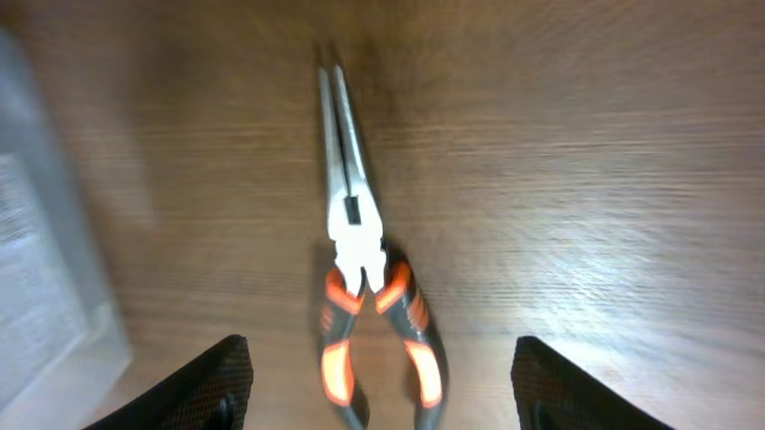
Estimate how far from the lens the handle at (402, 306) is.
14.8 cm.
Give the horizontal offset in the image from the fingertips to the handle at (402, 306).
Right: 0.9 cm.
